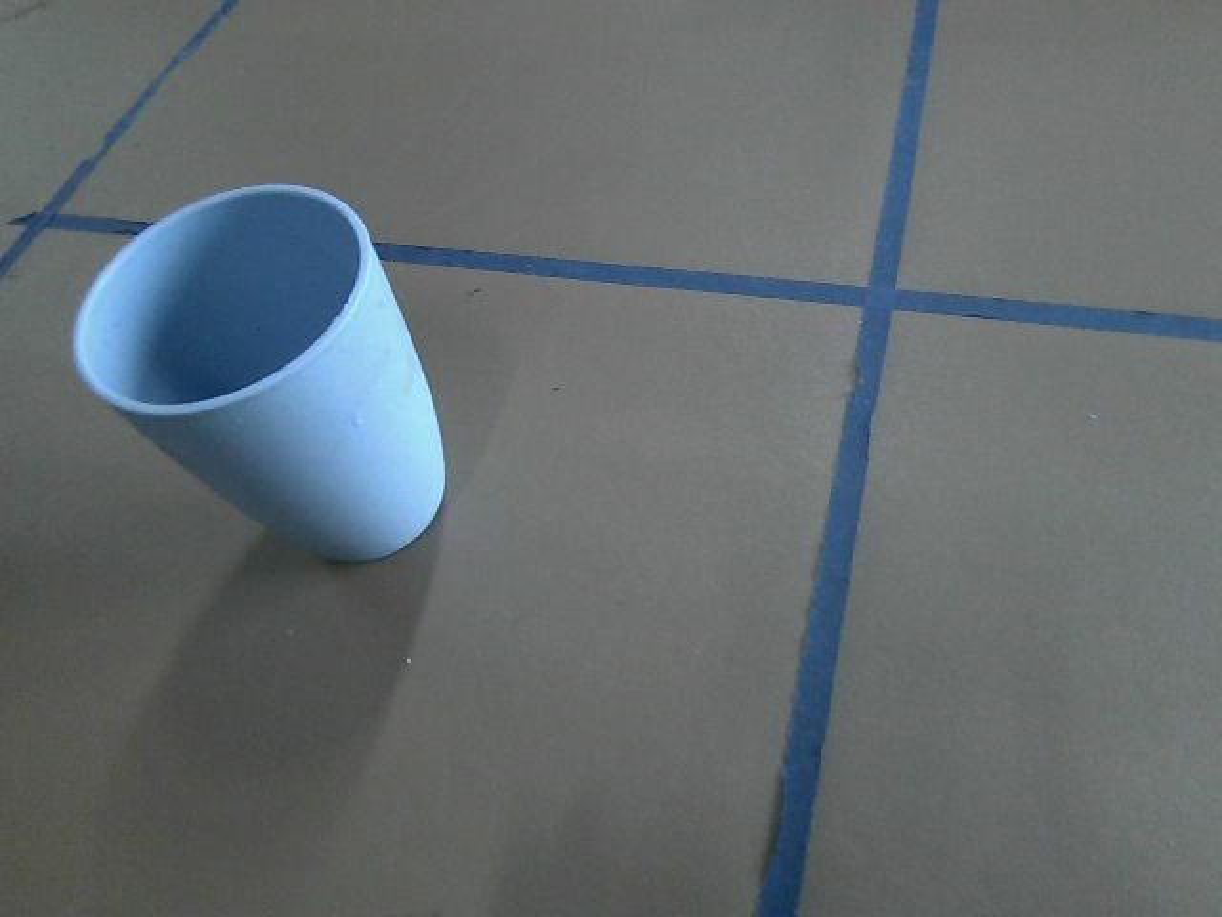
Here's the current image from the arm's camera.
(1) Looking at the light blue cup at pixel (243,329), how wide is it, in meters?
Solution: ~0.075 meters
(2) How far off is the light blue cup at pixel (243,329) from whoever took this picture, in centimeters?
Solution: ~28.0 centimeters
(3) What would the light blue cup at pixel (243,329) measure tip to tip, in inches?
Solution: ~4.6 inches
